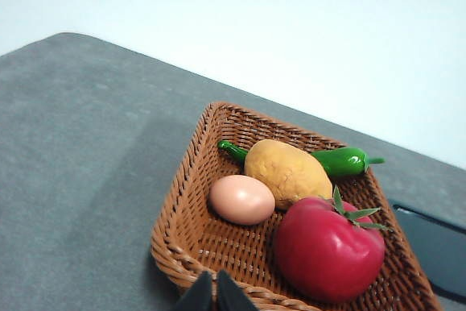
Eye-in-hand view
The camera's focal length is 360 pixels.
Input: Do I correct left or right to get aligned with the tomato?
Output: Right for the tomato.
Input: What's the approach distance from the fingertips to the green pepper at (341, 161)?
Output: 28 centimetres forward.
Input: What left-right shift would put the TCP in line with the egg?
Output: Estimate: 2 centimetres to the right.
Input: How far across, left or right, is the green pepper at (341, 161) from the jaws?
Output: Just about 14 centimetres to the right.
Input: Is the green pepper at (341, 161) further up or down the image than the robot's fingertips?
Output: The green pepper at (341, 161) is further up in the image.
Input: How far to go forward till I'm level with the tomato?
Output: Approximately 11 centimetres.
